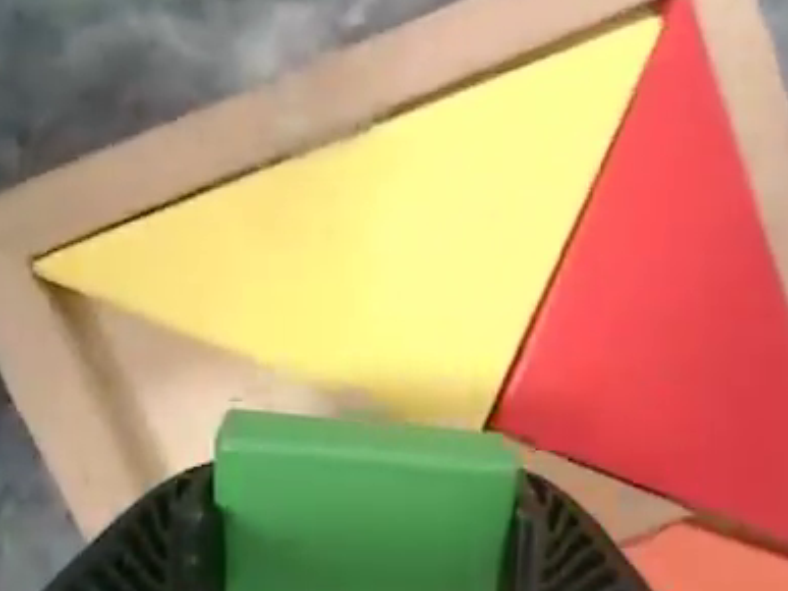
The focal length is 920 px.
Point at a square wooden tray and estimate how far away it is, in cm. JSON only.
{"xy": [121, 402], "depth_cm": 13.9}
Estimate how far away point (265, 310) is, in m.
0.131
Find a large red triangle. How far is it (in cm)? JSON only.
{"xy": [660, 371], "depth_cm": 13.9}
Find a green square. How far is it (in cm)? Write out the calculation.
Location: (365, 530)
Opposite edges: (224, 544), (500, 567)
Size in the image = sqrt((500 - 224)^2 + (567 - 544)^2) = 277 px
Physical size ≈ 3.5 cm
Distance from the camera = focal length * physical size / size in the image = 920 * 3.5 / 277 = 11.6 cm
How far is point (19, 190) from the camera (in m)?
0.126
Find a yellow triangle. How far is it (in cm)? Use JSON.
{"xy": [383, 261], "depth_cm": 13.2}
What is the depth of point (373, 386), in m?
0.135
